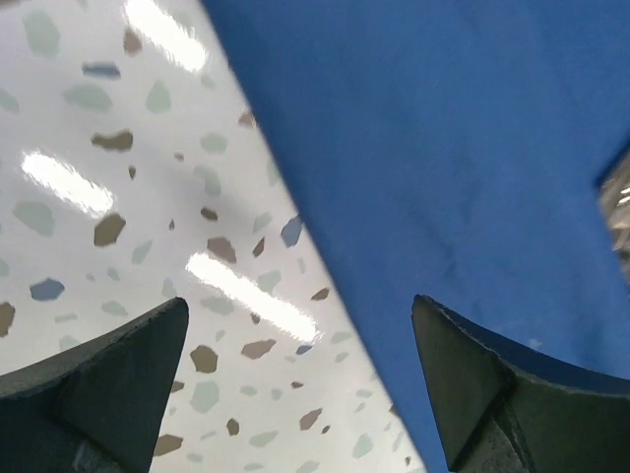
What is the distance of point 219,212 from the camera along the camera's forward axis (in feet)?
0.729

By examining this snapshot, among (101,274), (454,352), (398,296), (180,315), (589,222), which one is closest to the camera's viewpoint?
(454,352)

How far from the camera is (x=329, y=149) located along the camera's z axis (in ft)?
0.755

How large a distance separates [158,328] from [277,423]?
0.182 meters

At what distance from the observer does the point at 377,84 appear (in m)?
0.228

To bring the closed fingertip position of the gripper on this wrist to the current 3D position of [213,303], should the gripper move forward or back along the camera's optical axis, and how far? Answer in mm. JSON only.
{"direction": "forward", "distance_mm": 86}

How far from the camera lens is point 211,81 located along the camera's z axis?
0.667 ft

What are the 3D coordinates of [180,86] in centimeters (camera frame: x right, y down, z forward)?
(-7.4, -8.0, 19.9)

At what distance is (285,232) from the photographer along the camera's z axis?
23.8 centimetres

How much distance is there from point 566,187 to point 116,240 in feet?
1.040

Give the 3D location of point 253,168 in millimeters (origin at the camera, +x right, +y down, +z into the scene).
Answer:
(-39, -41, 222)

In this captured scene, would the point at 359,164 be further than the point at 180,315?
Yes

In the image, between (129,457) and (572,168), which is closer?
(129,457)

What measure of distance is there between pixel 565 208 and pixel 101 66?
327mm

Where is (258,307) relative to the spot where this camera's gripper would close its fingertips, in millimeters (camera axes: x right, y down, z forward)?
(-32, 19, 96)

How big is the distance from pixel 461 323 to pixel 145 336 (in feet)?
0.304

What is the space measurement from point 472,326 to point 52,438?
0.336ft

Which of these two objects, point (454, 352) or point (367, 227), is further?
point (367, 227)

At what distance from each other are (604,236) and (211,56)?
0.334m

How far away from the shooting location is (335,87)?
8.71 inches

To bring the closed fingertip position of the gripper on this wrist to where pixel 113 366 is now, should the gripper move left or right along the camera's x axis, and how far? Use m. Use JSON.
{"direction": "left", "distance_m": 0.043}

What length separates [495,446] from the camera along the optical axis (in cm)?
8.3

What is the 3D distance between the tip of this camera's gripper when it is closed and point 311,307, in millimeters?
110

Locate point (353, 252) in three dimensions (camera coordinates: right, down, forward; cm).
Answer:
(2.1, 0.9, 25.3)

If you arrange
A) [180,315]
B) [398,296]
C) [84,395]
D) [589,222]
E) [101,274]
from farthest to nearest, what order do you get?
[589,222] → [398,296] → [101,274] → [180,315] → [84,395]

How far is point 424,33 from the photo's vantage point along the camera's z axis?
0.229 meters

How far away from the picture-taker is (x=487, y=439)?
0.285 ft
